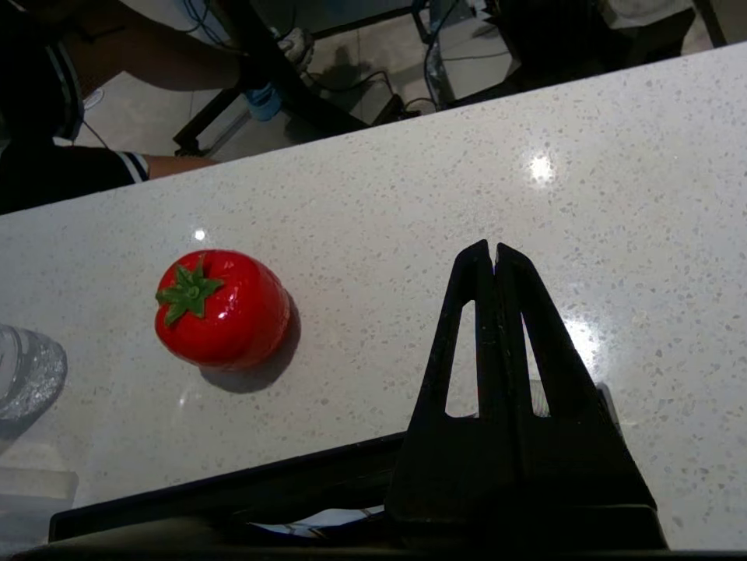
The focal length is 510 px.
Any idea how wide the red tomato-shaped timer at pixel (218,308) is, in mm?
75
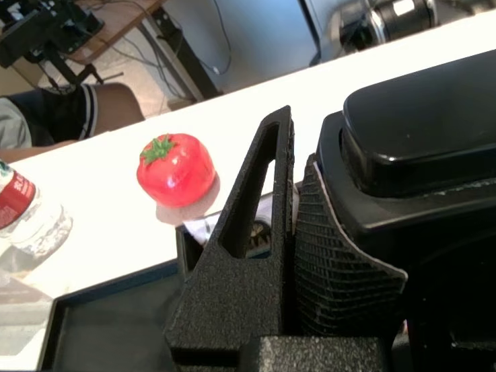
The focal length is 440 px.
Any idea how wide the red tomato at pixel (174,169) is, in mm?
81
